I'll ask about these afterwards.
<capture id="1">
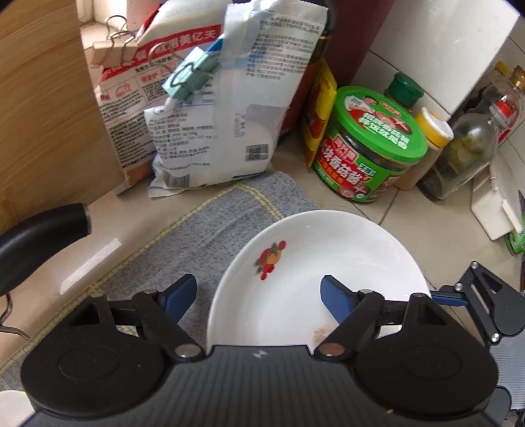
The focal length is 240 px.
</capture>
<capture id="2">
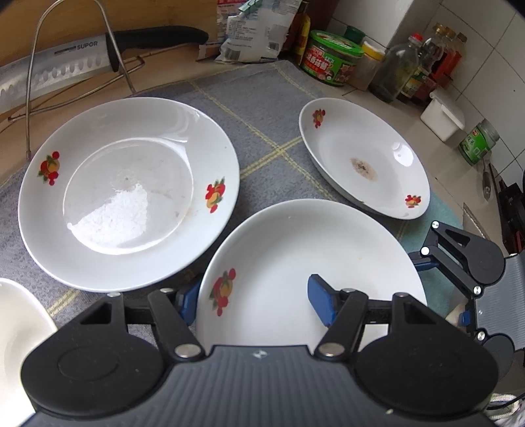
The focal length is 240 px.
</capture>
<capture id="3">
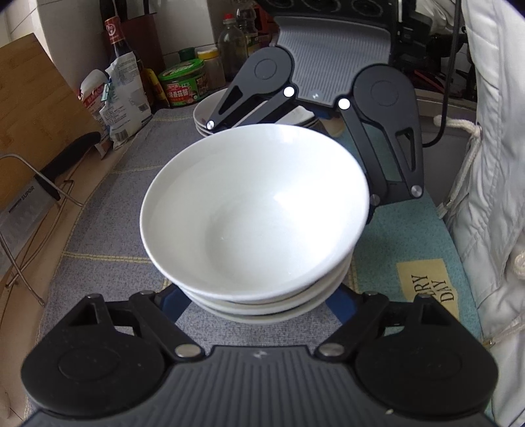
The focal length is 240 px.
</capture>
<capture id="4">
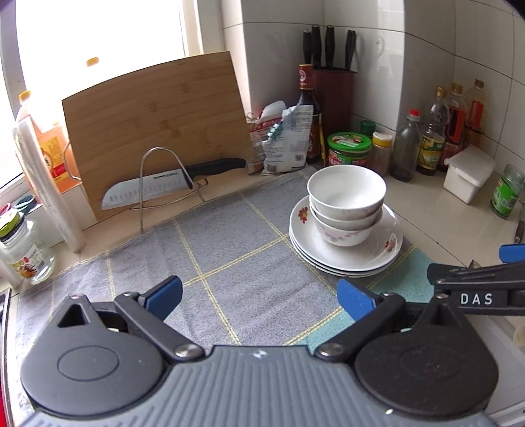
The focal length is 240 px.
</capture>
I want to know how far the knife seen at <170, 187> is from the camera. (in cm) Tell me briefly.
45.6 cm from the camera.

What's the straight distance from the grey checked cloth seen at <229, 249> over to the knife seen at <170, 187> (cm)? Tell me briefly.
Just about 17.6 cm.

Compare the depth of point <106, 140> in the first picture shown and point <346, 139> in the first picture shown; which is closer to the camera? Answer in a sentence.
That would be point <106, 140> in the first picture shown.

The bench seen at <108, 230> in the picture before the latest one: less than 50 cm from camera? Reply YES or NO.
YES

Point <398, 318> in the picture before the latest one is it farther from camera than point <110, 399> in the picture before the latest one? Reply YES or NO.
YES

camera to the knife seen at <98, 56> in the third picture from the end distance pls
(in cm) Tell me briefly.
16.6 cm, roughly.

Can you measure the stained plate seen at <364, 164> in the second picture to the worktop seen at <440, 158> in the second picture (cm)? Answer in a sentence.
The distance is about 27.6 cm.

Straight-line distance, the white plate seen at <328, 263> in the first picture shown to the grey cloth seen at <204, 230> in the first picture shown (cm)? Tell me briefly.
roughly 10.2 cm

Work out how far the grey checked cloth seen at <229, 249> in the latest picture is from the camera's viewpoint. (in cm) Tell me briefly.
Depth: 40.6 cm.

